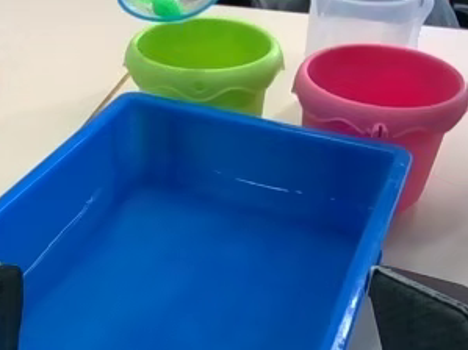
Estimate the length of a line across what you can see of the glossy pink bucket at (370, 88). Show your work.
True size ≈ 9.6 cm
Opposite edges: (327, 50), (437, 149)
Size in pixels = sqrt((437 - 327)^2 + (149 - 50)^2) = 148 px
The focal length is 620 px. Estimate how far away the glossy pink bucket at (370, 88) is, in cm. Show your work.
Depth = focal length * true size / size in pixels = 620 * 9.6 / 148 = 40.2 cm
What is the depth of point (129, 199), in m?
0.400
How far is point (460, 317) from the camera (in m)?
0.073
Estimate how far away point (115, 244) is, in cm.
36.7
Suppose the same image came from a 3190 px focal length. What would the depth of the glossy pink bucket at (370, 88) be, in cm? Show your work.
Depth = focal length * true size / size in pixels = 3190 * 9.6 / 148 = 206.9 cm
